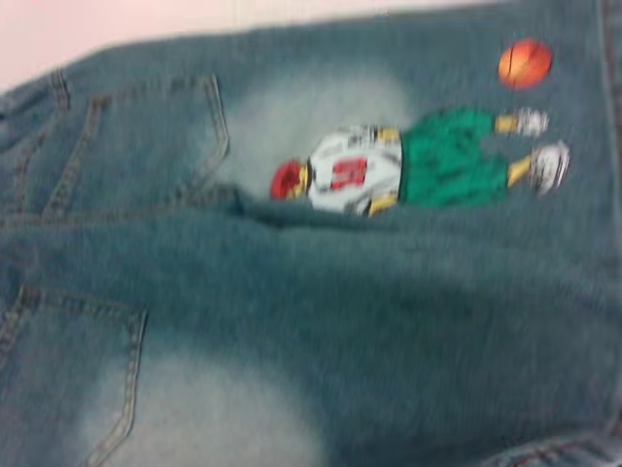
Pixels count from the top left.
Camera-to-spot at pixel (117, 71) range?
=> Around 43 cm
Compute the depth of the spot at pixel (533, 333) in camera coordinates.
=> Around 24 cm
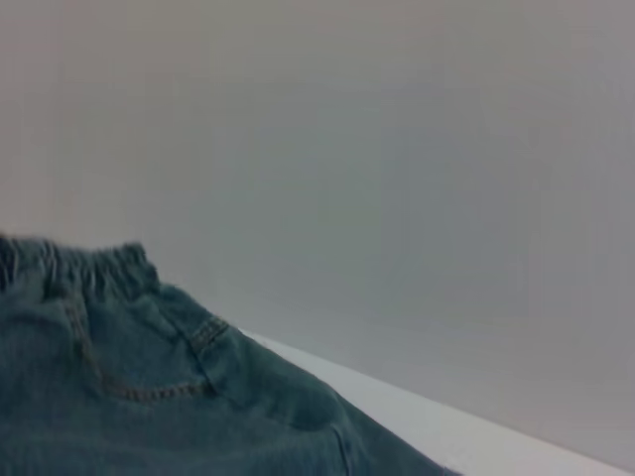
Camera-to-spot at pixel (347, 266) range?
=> Around 47 cm
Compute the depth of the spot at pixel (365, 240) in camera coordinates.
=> Around 46 cm
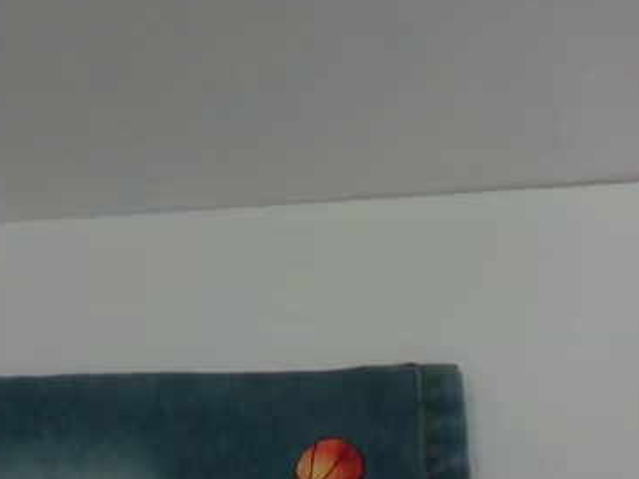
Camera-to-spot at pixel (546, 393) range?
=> Around 41 cm
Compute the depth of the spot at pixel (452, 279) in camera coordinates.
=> Around 47 cm
